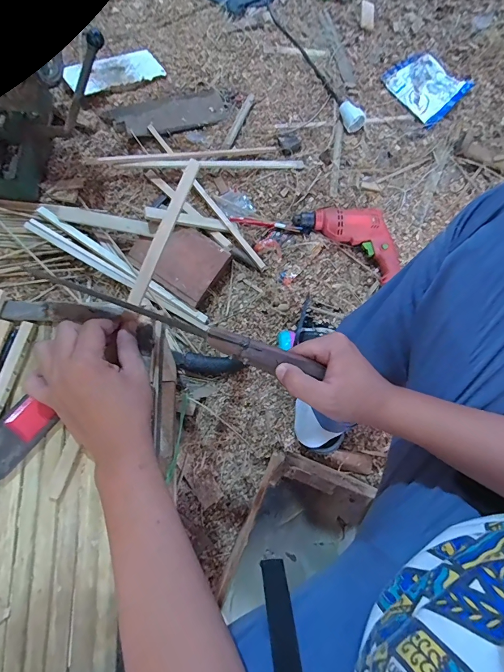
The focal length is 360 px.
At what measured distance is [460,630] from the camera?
21.4 centimetres

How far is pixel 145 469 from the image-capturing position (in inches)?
12.04

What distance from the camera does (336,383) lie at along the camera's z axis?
33.5 centimetres

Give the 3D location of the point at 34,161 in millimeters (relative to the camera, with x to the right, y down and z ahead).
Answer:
(-434, -349, 716)

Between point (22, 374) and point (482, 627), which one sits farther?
point (22, 374)

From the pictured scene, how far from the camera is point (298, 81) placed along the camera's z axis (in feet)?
2.92

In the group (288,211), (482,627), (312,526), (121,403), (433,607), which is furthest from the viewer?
(288,211)

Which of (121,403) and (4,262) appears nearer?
(121,403)

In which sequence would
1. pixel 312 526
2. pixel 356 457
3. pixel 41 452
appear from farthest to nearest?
pixel 356 457 > pixel 312 526 > pixel 41 452

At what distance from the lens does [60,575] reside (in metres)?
0.34

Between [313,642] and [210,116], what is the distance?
3.190ft

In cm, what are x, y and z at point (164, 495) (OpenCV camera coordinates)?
(-7.6, 13.7, 30.7)

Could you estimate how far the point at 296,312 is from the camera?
2.487 ft

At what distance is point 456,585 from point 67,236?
78.9 centimetres

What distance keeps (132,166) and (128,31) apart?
15.63 inches

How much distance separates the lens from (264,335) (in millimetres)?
759

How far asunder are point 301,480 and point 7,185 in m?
0.75

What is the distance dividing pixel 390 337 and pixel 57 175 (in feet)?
2.41

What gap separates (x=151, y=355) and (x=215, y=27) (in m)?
0.95

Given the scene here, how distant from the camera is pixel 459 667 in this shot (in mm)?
199

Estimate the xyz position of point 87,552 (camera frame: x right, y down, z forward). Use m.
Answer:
(-0.159, 0.210, 0.346)

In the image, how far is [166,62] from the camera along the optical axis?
87.8 centimetres

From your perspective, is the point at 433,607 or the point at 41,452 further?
the point at 41,452
